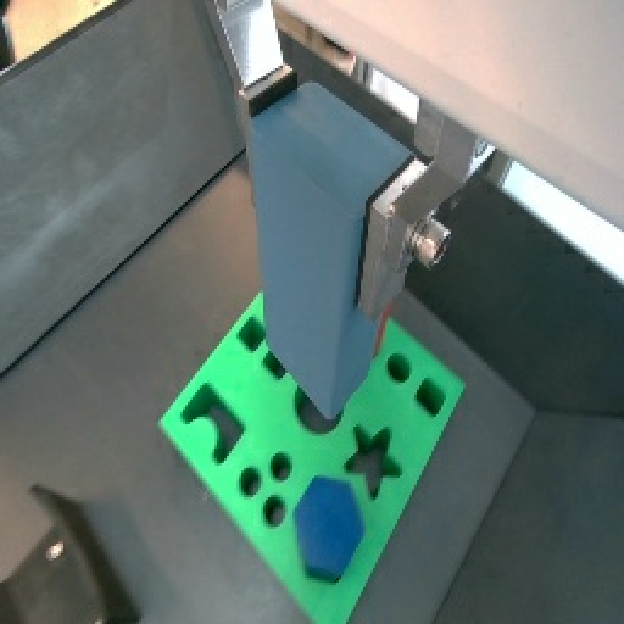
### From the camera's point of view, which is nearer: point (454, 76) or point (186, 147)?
Point (454, 76)

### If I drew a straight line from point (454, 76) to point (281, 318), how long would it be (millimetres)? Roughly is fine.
Roughly 119mm

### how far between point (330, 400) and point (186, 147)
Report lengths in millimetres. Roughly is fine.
Roughly 476mm

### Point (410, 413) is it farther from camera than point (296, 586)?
Yes

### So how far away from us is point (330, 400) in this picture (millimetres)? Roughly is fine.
Roughly 179mm

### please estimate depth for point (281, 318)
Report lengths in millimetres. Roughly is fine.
Roughly 178mm

